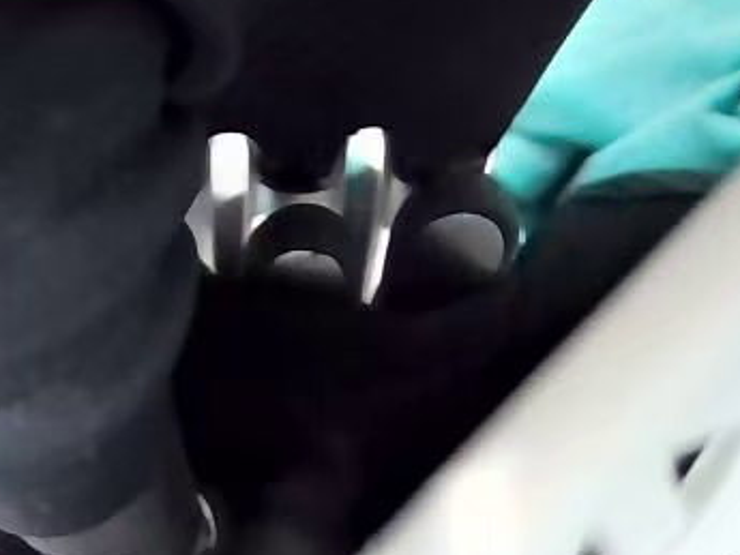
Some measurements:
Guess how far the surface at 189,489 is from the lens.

8.1 cm.

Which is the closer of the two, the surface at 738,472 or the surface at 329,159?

The surface at 738,472.

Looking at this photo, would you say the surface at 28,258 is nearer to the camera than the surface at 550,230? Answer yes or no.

Yes.

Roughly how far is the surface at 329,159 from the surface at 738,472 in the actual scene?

5.9 cm.

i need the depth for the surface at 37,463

6.0 cm.

